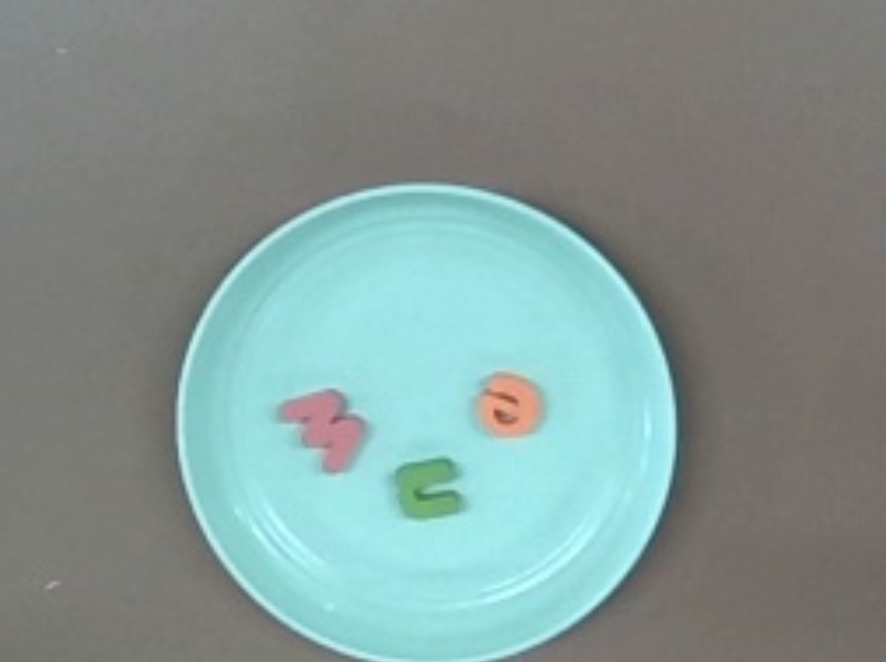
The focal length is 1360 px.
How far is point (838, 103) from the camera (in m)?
0.537
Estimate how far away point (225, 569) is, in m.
0.578
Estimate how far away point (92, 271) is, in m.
0.552
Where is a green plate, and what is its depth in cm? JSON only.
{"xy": [264, 544], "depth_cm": 56.2}
